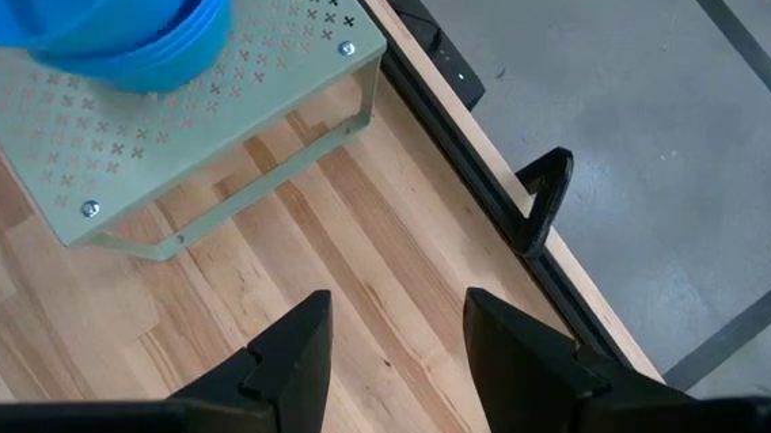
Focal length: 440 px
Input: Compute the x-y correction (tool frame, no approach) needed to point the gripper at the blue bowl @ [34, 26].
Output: 141 millimeters to the left / 71 millimeters up
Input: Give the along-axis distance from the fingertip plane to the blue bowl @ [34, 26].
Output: 96 millimeters
